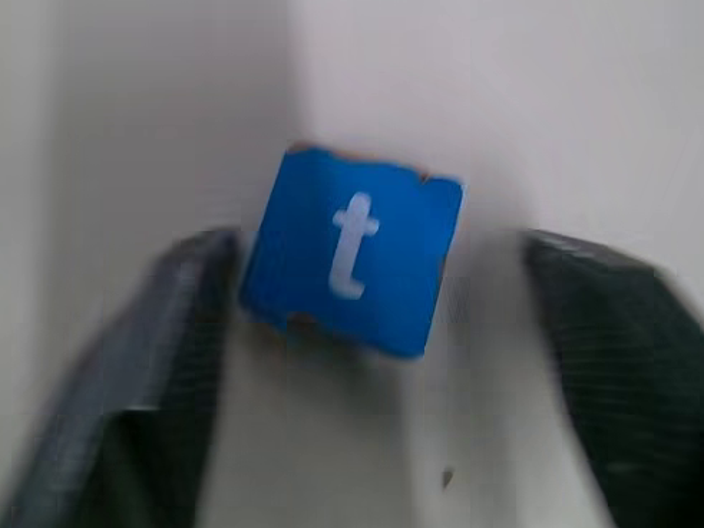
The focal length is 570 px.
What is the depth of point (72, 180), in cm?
11.9
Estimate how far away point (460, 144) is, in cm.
11.4
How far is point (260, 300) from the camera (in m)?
0.096
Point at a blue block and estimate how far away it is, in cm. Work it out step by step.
Position in the image: (354, 236)
Opposite edges: (261, 227), (440, 272)
Size in pixels = √((440 - 261)² + (272 - 227)²) = 185 px
Actual size ≈ 3.2 cm
Distance from the camera = focal length · actual size / size in pixels = 570 · 3.2 / 185 = 9.9 cm
